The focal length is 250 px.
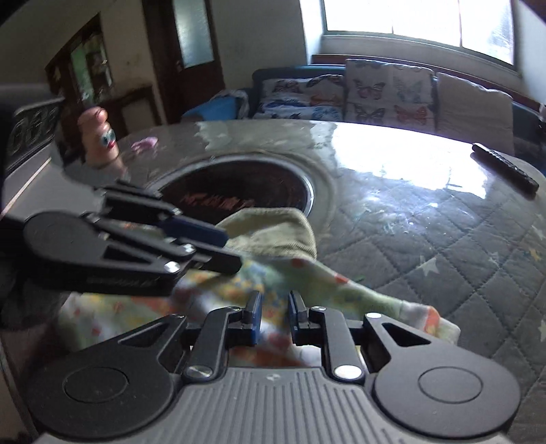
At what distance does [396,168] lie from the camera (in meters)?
0.328

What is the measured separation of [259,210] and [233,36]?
213.1 cm

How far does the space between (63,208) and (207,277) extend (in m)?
0.114

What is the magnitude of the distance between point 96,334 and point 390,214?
29.7cm

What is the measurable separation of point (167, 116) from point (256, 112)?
1.374m

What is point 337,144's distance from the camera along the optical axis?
406 millimetres

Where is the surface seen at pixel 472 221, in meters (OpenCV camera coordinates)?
(0.231, -0.018, 0.226)

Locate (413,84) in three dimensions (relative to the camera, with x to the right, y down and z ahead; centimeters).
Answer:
(87.8, -95.2, 119.9)

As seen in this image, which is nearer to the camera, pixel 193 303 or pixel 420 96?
pixel 193 303

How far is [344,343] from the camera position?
6.9 cm

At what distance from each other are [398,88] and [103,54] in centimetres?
353.4

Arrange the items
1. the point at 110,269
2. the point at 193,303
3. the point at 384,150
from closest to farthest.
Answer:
the point at 110,269
the point at 193,303
the point at 384,150

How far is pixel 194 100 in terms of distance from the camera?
7.797 feet

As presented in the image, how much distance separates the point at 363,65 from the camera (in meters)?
1.290

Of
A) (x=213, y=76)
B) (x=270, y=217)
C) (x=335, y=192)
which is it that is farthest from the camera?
(x=213, y=76)

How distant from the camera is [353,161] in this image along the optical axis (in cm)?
35.3

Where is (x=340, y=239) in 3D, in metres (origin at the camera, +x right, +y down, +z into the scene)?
(0.063, 0.003, 0.230)

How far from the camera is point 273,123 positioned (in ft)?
1.749

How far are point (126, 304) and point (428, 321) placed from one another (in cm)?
21.8

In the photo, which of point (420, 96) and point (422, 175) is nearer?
point (422, 175)

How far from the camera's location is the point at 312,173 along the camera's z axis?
337mm

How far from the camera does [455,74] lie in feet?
4.464

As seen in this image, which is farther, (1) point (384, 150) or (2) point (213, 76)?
(2) point (213, 76)
